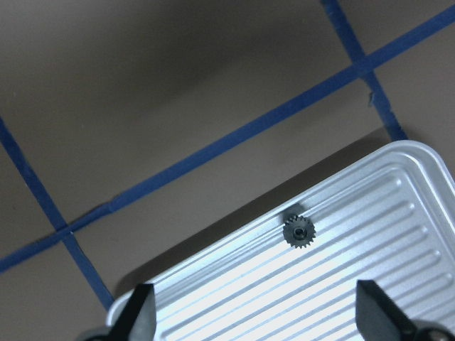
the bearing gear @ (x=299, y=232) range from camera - 21.9 centimeters
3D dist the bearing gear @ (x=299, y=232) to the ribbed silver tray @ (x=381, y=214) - 5.9 centimeters
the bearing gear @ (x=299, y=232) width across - 2.1 centimeters
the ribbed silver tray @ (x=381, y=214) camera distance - 22.6 centimeters
